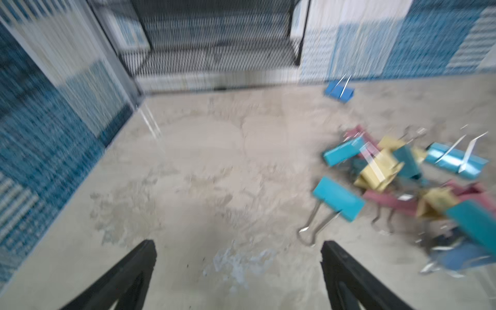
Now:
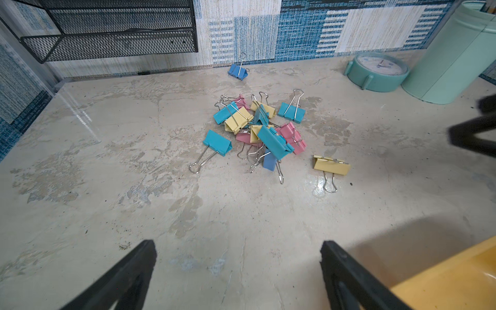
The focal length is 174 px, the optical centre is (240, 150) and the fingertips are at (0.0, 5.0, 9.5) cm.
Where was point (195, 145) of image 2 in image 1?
[300, 195]
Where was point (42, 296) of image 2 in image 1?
out of view
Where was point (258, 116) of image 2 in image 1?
[413, 169]
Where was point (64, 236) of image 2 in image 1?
out of view
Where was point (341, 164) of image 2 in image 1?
out of view
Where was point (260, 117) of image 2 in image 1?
[416, 170]
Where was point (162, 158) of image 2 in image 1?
[256, 209]
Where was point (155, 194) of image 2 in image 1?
[254, 271]
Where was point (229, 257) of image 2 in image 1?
out of view
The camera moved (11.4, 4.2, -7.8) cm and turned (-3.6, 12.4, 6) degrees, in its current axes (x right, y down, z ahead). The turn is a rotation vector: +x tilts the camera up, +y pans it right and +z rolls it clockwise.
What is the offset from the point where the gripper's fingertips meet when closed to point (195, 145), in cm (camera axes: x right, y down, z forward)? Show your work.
Same point in image 1: (300, 195)
Lens distortion: small
Without the rotation = (300, 195) rotated by (3.6, -12.4, -6) degrees = (263, 177)
Disparity in x = 263 - 195 = 68 px
Pixels from centre = 263 - 240 = 23 px
Depth = (focal length * move right - pixels from centre * move ahead) / disparity = (174 * 11.4 - 23 * (-7.8)) / 68 = (1983.6 - (-179.4)) / 68 = 2163 / 68 = 31.8 cm
Right of the camera: about -8.1 cm
Down from the camera: about -0.8 cm
From the fingertips = (right, down, depth) - fingertips = (-8.1, -0.8, 31.8) - (0.0, 5.0, 9.5) = (-8.1, -5.8, 22.3) cm
Would the fingertips close on that exact spot? no
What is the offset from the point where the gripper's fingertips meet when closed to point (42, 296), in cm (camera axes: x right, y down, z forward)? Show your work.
Same point in image 1: out of view, so can't triangulate
Depth by eye: about 18.9 cm
Right of the camera: about -21.5 cm
Down from the camera: about 15.0 cm
From the fingertips = (right, down, depth) - fingertips = (-21.5, 15.0, 18.9) - (0.0, 5.0, 9.5) = (-21.5, 10.0, 9.4) cm
Would the fingertips close on that exact spot? no
